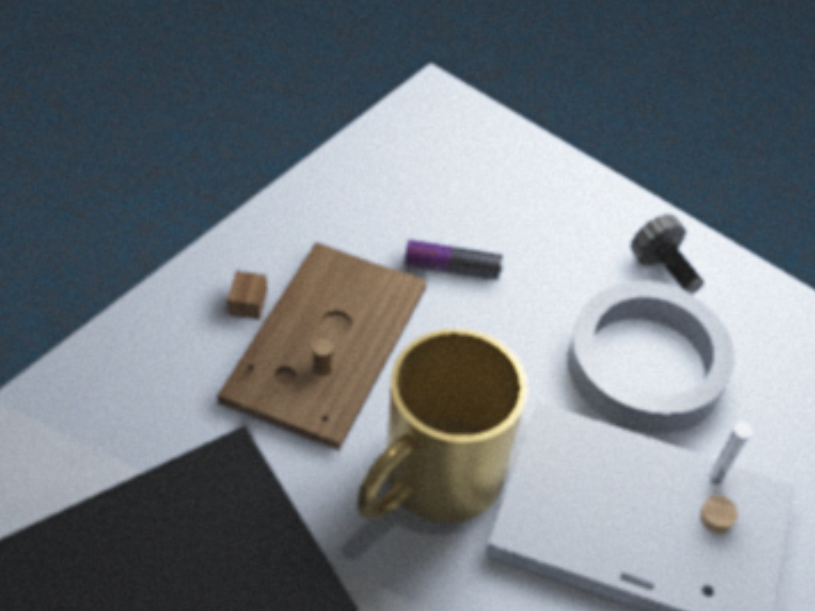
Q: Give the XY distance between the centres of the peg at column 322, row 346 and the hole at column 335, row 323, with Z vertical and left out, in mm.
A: 35
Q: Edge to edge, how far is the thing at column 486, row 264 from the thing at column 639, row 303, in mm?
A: 60
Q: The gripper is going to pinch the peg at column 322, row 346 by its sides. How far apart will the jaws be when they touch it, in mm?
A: 12
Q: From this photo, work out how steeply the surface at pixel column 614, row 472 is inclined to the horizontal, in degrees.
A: 0
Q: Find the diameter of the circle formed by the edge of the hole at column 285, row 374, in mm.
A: 13
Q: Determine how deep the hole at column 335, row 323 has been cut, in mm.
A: 5
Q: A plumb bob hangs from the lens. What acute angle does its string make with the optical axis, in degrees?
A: 38
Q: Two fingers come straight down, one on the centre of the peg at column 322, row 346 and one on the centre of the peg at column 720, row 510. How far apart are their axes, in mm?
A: 249
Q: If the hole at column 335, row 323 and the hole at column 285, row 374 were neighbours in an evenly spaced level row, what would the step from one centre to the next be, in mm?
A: 50
